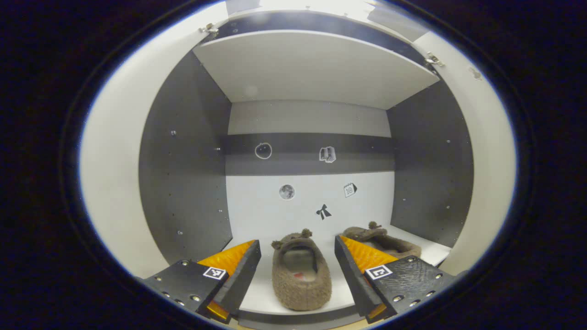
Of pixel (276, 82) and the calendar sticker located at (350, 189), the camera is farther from the calendar sticker located at (350, 189).
